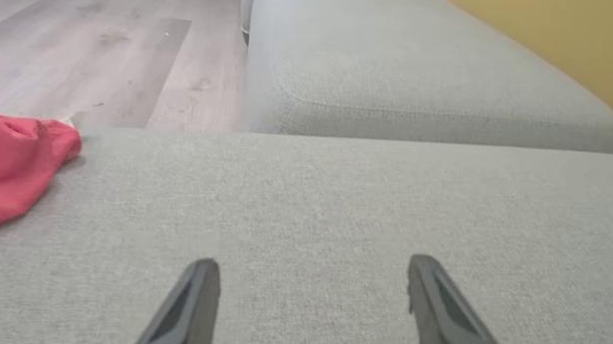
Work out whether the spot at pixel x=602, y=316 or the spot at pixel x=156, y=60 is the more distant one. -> spot at pixel x=156, y=60
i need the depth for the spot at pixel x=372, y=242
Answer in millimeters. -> 300
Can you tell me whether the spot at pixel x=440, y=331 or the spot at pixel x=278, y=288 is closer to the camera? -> spot at pixel x=440, y=331
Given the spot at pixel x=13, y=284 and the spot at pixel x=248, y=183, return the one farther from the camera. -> spot at pixel x=248, y=183
